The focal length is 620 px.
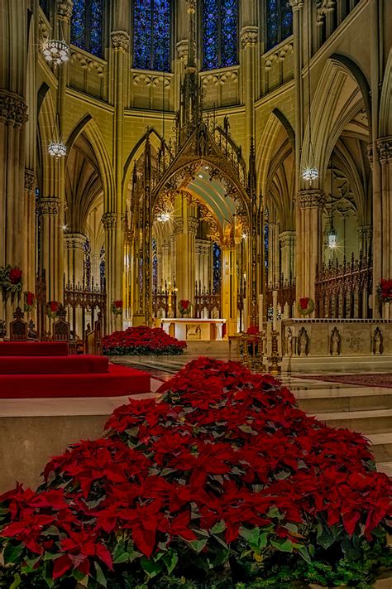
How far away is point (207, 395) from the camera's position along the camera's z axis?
296 cm

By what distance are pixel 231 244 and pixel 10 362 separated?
1405cm

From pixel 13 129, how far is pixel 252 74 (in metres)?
12.4

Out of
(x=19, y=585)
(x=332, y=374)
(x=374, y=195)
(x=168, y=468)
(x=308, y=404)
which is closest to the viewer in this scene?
(x=19, y=585)

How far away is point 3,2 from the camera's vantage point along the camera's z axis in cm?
1328

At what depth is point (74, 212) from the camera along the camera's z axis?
27719 mm

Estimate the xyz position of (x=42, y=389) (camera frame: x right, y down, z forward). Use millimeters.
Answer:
(-1082, 671, 4355)

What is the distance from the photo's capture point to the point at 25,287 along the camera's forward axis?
50.5 feet

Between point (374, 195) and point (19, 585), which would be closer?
point (19, 585)

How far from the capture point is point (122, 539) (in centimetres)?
204

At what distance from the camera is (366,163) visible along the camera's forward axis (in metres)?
24.7

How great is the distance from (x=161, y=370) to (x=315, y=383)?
2.63 metres

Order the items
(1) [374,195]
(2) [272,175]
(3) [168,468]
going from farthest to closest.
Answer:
(2) [272,175] → (1) [374,195] → (3) [168,468]

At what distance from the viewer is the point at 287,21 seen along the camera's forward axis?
21859 millimetres

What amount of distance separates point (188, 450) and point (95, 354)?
5285mm

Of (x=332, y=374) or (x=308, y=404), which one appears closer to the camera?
(x=308, y=404)

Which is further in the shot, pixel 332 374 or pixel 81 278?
pixel 81 278

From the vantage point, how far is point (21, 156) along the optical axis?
513 inches

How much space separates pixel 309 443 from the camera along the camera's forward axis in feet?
8.84

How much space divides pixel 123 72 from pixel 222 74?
3.73 meters

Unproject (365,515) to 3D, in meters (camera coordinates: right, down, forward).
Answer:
(0.64, 0.83, 2.32)

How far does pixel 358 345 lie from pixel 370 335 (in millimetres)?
293

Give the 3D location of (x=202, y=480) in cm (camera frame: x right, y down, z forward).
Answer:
(2, 67, 222)
